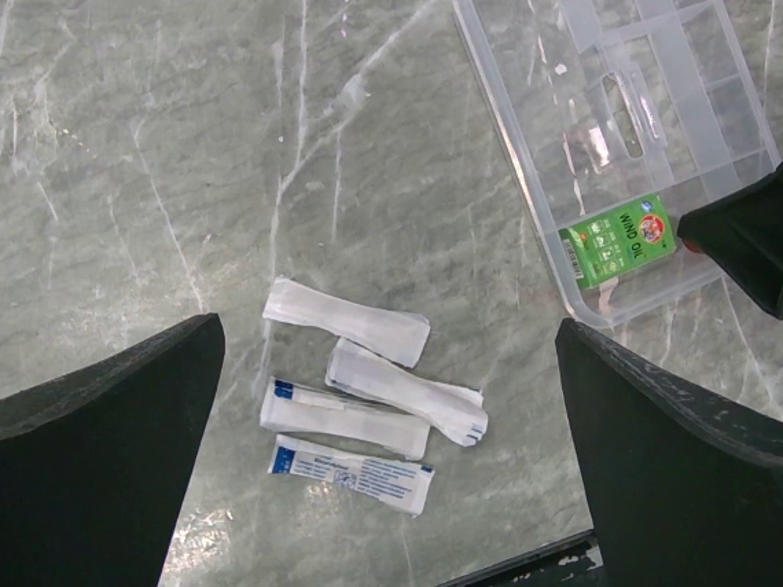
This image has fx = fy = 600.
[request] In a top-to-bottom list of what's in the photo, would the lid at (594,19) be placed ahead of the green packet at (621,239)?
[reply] Yes
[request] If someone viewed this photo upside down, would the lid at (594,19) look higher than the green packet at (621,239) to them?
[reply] No
